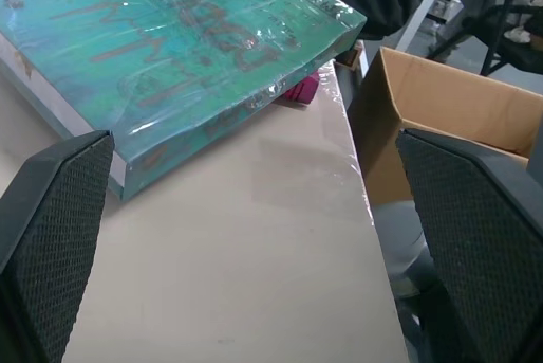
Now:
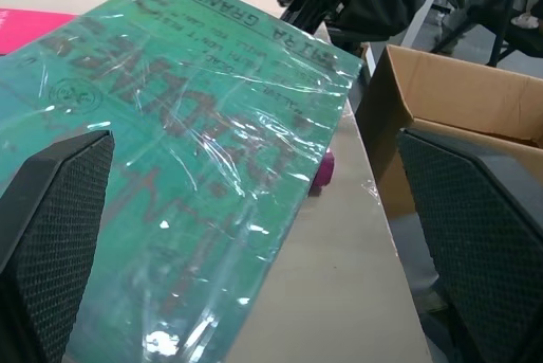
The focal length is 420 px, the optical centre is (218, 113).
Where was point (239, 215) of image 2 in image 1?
moved
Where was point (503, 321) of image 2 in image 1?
on the gripper
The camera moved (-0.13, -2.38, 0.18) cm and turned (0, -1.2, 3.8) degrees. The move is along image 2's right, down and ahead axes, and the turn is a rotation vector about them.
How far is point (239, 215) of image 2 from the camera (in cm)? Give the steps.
Same point in image 1: it moved, so can't triangulate
Depth by eye ~ 18.0 cm
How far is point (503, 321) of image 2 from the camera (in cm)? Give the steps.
Same point in image 1: it moves with the camera, so can't triangulate
Depth by eye ~ 6.5 cm
